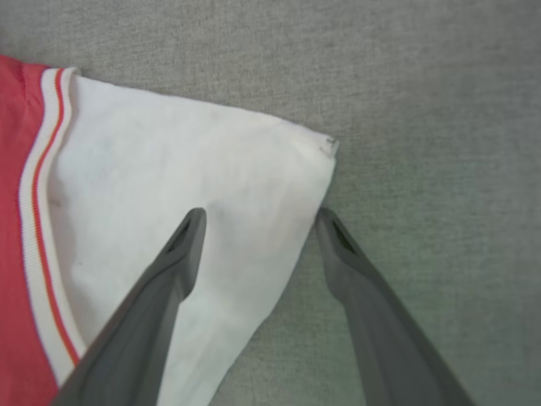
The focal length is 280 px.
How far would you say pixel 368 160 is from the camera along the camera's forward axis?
0.102 m

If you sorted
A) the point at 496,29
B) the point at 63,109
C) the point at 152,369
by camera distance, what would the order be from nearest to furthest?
the point at 152,369 < the point at 496,29 < the point at 63,109

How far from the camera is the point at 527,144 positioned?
94 mm

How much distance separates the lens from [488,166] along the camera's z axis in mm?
96

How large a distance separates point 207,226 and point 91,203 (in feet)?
0.187

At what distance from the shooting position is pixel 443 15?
0.096m

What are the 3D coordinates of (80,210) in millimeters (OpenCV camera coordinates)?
(-88, 3, 121)

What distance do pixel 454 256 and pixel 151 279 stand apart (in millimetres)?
102

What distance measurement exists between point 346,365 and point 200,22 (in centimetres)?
15.2

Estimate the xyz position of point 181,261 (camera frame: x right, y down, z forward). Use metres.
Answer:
(-0.027, 0.017, 0.081)

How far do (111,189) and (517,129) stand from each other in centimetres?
15.8

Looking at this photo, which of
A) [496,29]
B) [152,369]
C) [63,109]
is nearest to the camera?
[152,369]

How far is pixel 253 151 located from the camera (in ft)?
0.352

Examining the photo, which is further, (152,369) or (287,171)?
(287,171)

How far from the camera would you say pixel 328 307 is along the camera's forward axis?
0.110 metres

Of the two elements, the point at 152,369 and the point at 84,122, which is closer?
the point at 152,369

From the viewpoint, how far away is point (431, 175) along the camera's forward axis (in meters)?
0.099

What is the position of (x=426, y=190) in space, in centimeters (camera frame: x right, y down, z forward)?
(5.5, -0.5, 10.0)

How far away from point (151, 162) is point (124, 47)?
0.178ft

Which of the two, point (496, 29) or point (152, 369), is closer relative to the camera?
point (152, 369)

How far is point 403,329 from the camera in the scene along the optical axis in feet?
0.216

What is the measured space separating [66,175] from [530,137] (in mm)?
184

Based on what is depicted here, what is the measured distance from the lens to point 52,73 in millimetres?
115
